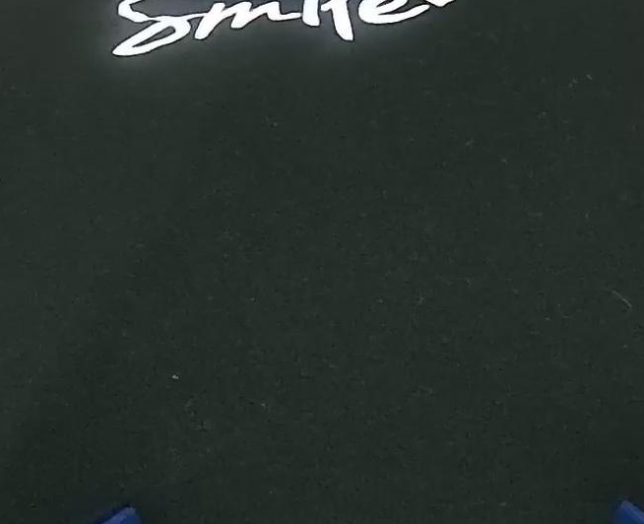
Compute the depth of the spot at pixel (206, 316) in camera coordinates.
185 millimeters
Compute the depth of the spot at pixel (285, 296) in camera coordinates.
187 millimeters
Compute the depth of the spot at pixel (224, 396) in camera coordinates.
165 millimeters
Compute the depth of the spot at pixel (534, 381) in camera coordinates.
158 millimeters
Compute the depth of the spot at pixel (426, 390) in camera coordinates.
161 millimeters
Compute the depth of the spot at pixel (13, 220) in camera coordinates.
229 millimeters
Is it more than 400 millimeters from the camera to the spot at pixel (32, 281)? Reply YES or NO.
NO
